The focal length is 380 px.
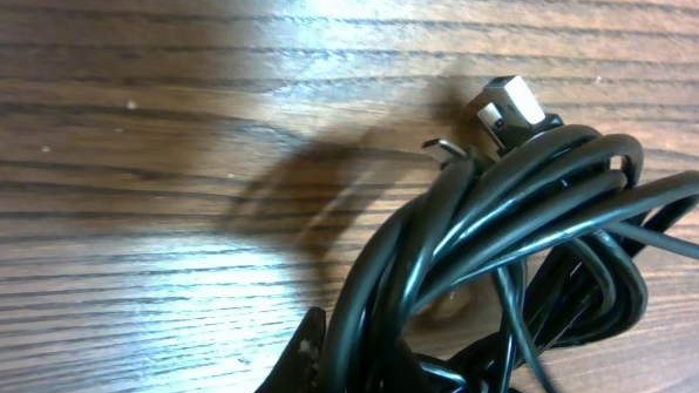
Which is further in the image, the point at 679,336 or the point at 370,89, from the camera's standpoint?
the point at 679,336

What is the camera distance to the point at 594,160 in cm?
8.6

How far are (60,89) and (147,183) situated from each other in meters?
0.025

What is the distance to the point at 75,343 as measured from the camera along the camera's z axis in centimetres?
9.9

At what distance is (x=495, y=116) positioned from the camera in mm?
106

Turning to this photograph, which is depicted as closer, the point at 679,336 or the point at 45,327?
the point at 45,327

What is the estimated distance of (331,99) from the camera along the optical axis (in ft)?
0.315

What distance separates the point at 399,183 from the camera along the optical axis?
0.112 metres

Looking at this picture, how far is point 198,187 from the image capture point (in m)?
0.094

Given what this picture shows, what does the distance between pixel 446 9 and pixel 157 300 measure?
0.107 meters

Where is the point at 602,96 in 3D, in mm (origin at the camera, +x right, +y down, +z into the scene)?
(85, -34, 125)

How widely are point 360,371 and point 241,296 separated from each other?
0.048 meters

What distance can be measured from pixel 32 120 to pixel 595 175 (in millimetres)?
122

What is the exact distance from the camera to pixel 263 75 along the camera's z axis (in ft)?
0.290

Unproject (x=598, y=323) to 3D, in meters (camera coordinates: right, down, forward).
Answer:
(0.083, 0.042, 0.124)

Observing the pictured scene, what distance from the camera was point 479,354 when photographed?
13.2 centimetres

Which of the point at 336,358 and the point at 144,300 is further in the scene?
the point at 144,300

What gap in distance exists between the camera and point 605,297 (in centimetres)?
11.6

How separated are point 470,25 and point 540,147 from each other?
0.039 meters

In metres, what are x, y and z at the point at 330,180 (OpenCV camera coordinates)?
(-0.005, -0.004, 0.104)

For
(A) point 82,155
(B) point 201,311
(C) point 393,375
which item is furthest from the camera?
(B) point 201,311

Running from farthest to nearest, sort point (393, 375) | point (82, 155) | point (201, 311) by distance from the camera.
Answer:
point (201, 311) > point (82, 155) > point (393, 375)

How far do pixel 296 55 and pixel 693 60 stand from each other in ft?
0.471
